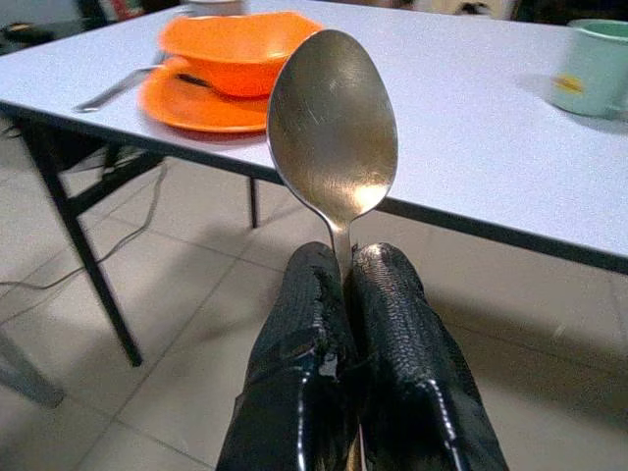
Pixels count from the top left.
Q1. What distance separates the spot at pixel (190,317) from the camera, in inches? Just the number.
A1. 40.9

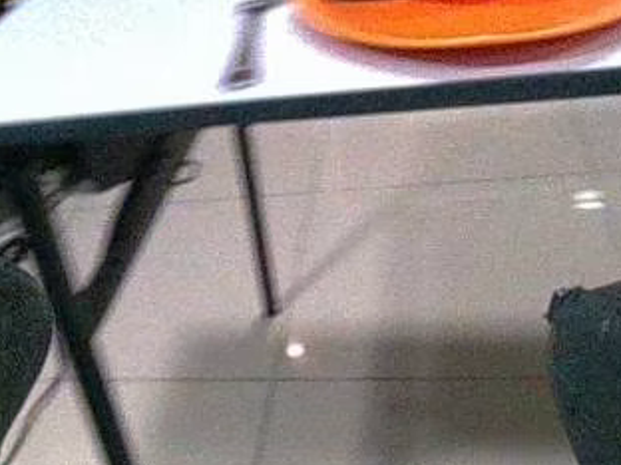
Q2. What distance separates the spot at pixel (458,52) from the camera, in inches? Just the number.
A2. 17.0

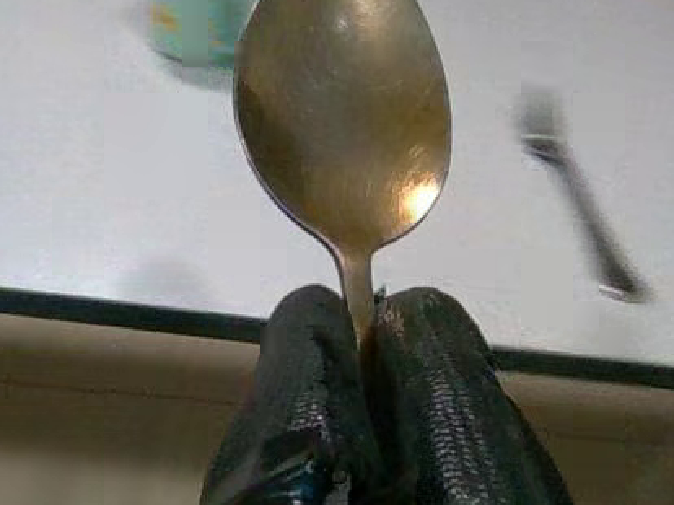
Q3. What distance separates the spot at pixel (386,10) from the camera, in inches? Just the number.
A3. 4.9

